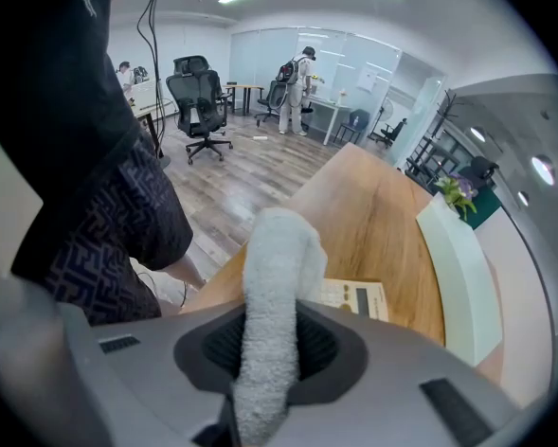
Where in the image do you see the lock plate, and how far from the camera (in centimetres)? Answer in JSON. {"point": null, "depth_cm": null}
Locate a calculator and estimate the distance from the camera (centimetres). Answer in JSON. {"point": [354, 298], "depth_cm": 14}
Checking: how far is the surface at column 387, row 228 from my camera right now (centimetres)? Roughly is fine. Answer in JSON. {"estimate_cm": 24}
